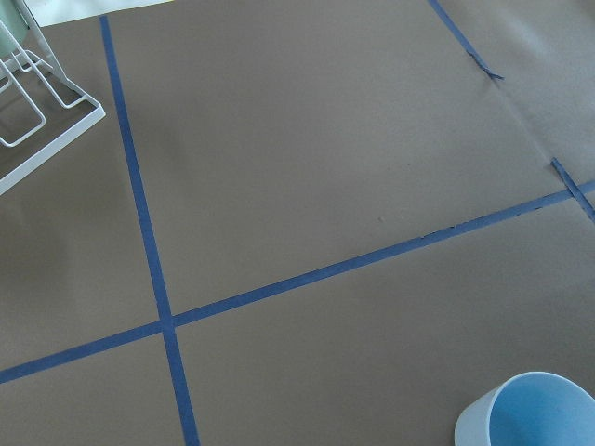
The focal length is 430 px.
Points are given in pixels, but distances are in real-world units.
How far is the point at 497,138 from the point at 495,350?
0.220 m

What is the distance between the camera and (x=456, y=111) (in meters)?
0.463

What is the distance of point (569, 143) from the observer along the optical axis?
0.447m

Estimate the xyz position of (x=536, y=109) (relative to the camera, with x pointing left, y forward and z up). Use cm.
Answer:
(-25.9, 46.8, 12.6)

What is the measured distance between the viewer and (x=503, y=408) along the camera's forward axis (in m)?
0.313

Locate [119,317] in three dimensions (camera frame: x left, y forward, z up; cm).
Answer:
(14.6, 35.3, -7.5)

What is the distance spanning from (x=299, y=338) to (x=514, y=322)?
17.9cm

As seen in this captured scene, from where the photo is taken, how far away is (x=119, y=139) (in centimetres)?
43.4

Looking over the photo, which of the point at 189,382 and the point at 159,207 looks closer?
the point at 189,382

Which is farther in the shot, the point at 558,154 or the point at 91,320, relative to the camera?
the point at 558,154

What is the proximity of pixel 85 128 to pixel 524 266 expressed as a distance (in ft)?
1.442

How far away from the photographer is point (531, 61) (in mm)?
501

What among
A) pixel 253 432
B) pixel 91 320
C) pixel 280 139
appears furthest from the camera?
pixel 280 139

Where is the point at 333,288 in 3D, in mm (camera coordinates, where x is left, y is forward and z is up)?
(-30, 369, -54)

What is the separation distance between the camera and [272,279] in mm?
371

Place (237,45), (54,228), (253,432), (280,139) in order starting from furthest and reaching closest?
(237,45) → (280,139) → (54,228) → (253,432)

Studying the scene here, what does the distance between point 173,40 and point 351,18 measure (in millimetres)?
215

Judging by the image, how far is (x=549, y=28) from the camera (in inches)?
20.82

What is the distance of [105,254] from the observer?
37.8 centimetres

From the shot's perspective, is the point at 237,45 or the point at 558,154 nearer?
the point at 558,154

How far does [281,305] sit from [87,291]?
162 millimetres

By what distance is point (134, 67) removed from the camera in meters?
0.479

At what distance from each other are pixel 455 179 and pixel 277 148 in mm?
178
